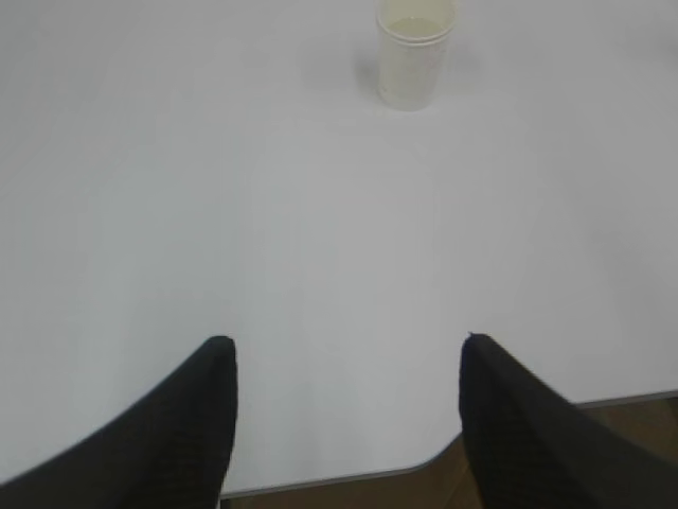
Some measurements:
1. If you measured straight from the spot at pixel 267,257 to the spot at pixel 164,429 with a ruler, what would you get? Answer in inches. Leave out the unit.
11.0
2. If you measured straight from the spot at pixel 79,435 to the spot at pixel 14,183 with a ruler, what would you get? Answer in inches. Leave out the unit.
8.2
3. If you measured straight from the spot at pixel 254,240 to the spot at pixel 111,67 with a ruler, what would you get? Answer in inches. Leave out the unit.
9.4
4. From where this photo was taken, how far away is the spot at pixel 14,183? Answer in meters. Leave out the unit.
0.399
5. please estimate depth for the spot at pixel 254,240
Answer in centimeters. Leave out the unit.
36.9
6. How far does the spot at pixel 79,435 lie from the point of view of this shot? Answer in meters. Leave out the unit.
0.295
